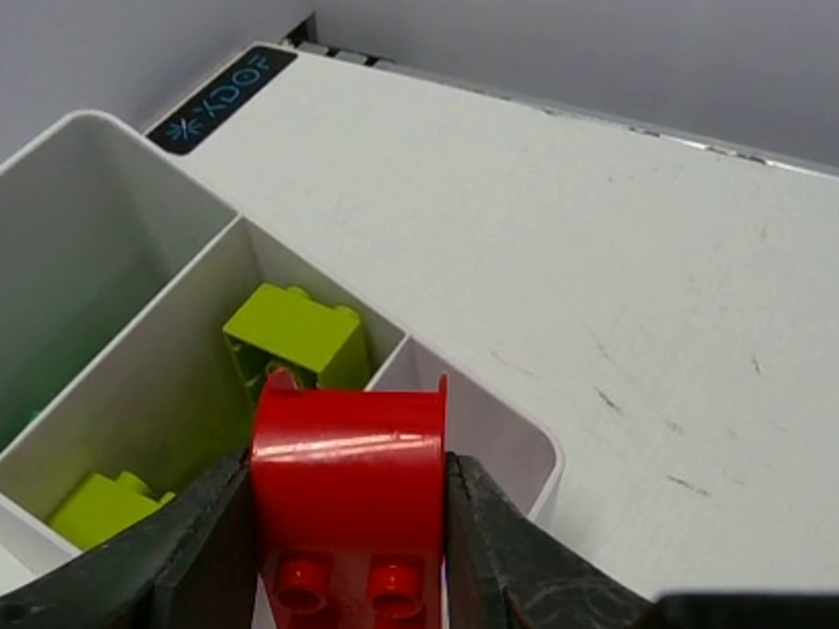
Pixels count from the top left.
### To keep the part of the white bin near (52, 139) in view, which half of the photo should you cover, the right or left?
right

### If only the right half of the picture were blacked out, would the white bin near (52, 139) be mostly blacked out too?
no

